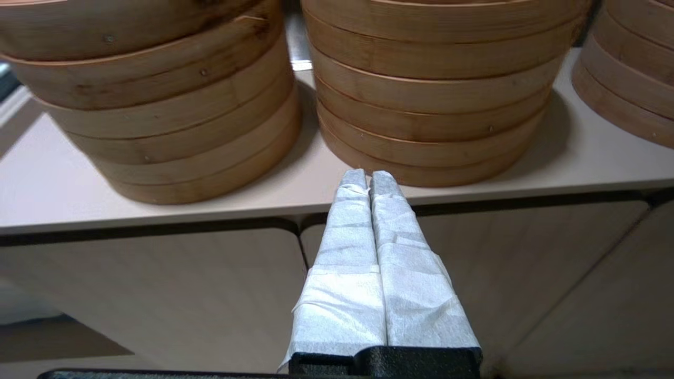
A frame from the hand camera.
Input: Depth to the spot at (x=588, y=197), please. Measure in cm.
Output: around 36.4 cm
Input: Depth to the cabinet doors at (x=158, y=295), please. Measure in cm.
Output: around 50.2 cm
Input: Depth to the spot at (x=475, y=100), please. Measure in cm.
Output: around 28.1 cm
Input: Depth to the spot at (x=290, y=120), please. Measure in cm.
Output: around 39.2 cm
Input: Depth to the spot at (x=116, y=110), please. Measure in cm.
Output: around 27.4 cm
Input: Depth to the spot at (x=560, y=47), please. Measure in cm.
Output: around 27.2 cm
